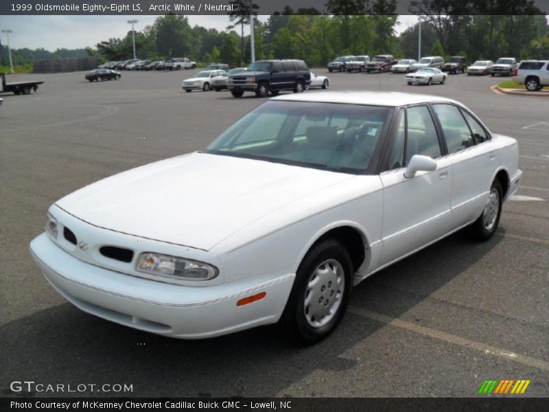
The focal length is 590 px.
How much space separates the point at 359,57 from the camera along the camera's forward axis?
61.4m

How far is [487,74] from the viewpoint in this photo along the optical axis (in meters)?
56.5

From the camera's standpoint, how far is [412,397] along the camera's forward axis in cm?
320

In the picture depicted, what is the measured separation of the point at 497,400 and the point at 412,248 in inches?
63.9

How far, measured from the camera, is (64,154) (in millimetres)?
11906

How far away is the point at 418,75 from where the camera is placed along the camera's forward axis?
40281mm

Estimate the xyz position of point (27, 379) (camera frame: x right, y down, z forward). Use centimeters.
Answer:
(-143, 100, 338)

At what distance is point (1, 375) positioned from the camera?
341 cm

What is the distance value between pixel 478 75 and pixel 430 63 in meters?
4.66

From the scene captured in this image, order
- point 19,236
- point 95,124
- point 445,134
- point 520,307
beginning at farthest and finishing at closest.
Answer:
point 95,124
point 19,236
point 445,134
point 520,307

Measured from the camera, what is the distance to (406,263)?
5391mm

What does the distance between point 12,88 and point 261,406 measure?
38.4 meters

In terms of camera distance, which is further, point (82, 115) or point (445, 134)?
point (82, 115)

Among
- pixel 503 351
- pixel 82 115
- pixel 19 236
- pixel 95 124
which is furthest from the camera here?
pixel 82 115

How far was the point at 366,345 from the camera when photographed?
3.79m

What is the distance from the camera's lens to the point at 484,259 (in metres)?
5.46

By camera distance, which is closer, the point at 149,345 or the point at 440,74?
the point at 149,345

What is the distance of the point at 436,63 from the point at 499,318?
57586 millimetres

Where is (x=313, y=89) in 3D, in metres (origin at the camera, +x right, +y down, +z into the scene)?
(2.45, -7.34, 36.91)

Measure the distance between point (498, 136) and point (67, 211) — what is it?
4601mm

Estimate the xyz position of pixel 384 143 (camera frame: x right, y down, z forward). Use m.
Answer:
(0.82, -0.46, 4.38)

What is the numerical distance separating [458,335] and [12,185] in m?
7.29

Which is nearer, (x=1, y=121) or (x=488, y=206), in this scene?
(x=488, y=206)
